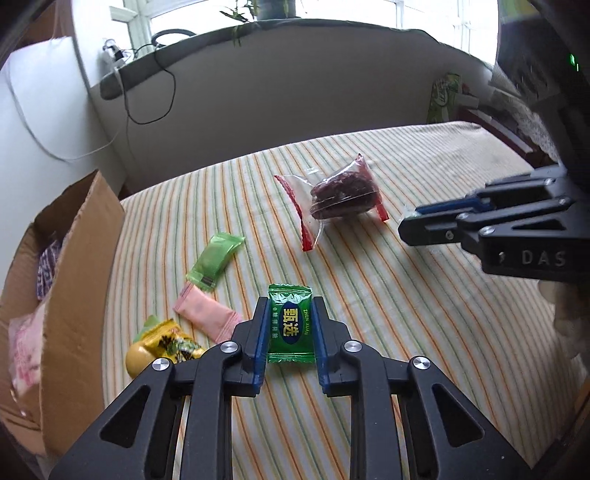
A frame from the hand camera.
Seen from the camera, the point at (434, 194) lies at a depth of 17.7 centimeters.
The direct distance between the point at (282, 242) and the point at (157, 160) works out to 58.5 centimeters.
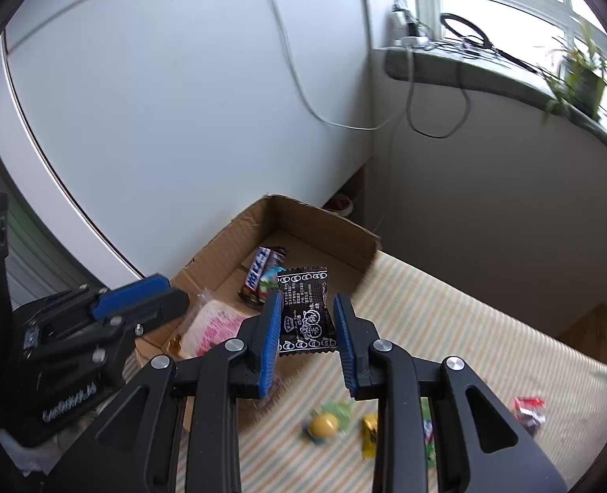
Seen from the camera, the point at (335, 422) lies at a depth of 18.1 centimeters.
The direct distance between the point at (166, 67) and the point at (441, 201) works out to 65.8 centimeters.
